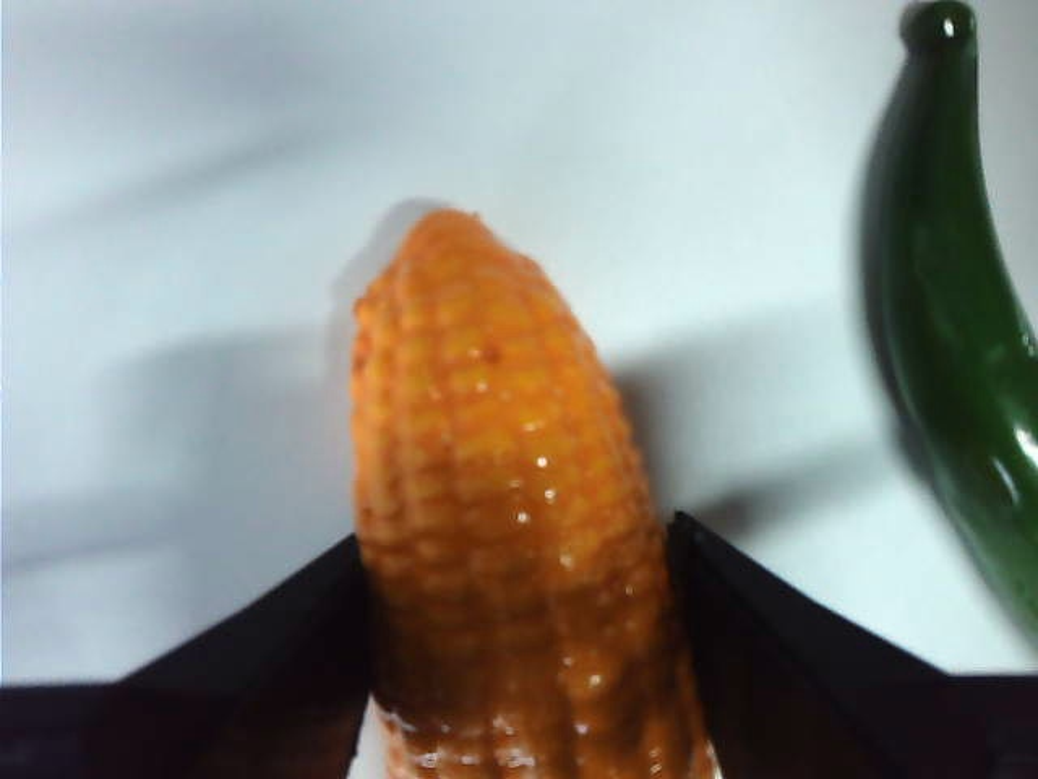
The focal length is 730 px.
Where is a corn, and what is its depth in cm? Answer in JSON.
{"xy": [531, 653], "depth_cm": 9.6}
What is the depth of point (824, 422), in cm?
15.3
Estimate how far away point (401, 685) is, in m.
0.102
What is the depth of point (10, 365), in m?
0.134
